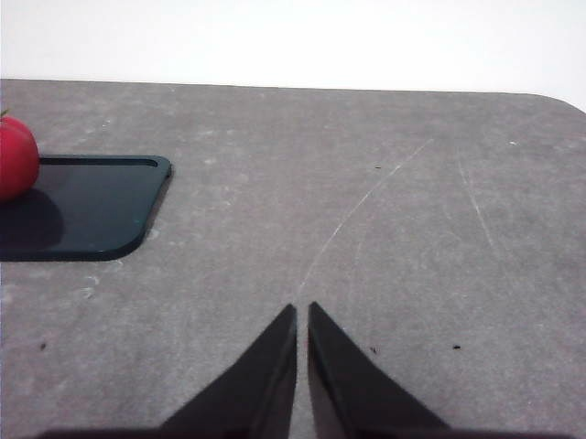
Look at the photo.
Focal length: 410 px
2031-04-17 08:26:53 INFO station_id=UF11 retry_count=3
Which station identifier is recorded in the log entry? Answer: The recorded station identifier is UF11.
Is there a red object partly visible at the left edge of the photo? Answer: Yes, there is.
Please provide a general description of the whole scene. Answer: A grey, speckled surface with a few pale scratches and dark marks fills most of the view, with a plain white background behind it. On the left, a black tray holds a rounded red object that is partly cut off by the edge of the photo. The dark fingers of a gripper are visible at the bottom.
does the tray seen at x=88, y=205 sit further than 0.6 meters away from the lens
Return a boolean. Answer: false
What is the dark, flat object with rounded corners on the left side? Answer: A black tray.
